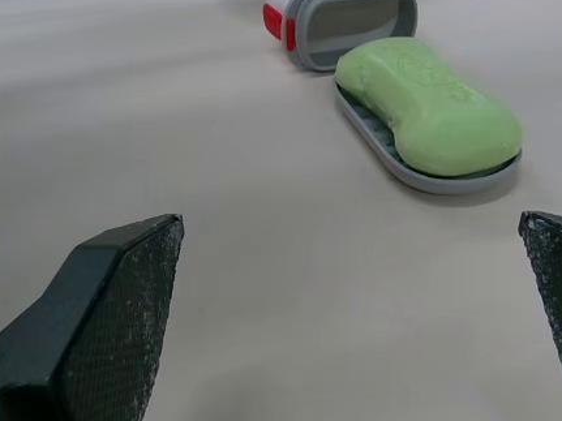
Query: Report the depth value at the spot at [294, 417].
Result: Roughly 126 millimetres.
Query: Camera distance of the spot at [303, 93]?
Result: It's roughly 260 millimetres from the lens.
Query: What's the depth of the spot at [120, 314] in this frame?
Result: About 72 millimetres.
